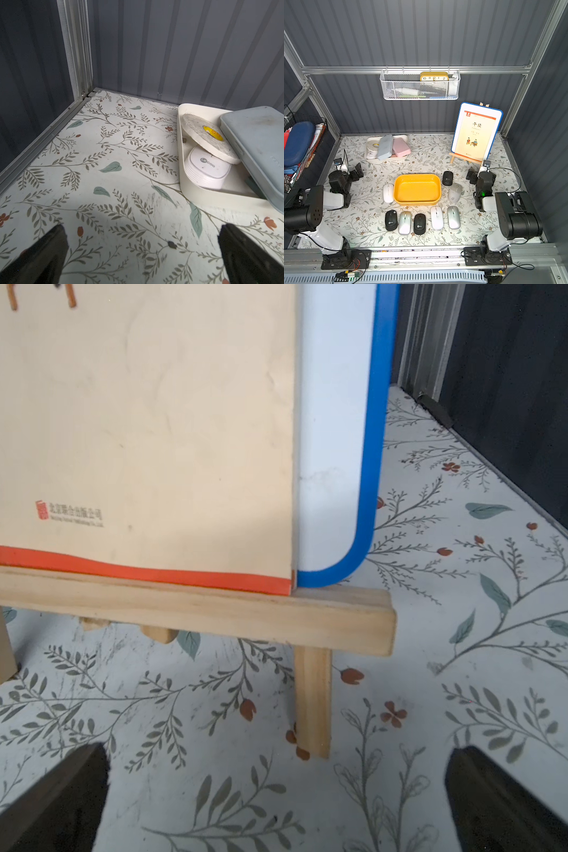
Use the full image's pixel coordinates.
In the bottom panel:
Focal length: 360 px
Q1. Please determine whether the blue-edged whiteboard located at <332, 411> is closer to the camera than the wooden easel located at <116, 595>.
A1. yes

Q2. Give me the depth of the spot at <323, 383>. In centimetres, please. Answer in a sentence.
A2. The distance between the lens and the spot at <323, 383> is 10.8 centimetres.

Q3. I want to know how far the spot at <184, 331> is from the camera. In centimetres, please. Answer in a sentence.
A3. The spot at <184, 331> lies at roughly 10.1 centimetres from the camera.

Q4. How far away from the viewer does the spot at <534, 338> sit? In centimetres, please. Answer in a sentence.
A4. The spot at <534, 338> is at a depth of 30.7 centimetres.

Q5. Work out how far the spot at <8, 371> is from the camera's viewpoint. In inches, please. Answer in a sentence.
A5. The distance between the lens and the spot at <8, 371> is 4.5 inches.

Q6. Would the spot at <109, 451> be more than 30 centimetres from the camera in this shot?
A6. no

